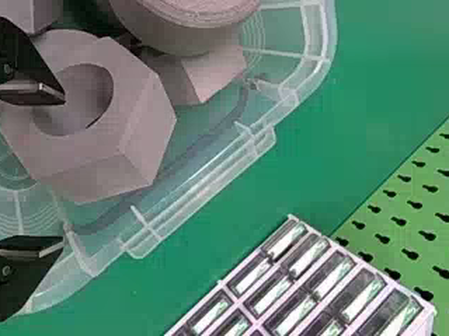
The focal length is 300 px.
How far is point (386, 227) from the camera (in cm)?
57.9
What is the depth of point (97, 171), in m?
0.159
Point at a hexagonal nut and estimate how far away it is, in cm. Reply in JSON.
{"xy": [96, 163], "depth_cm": 15.2}
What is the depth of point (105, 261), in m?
0.184
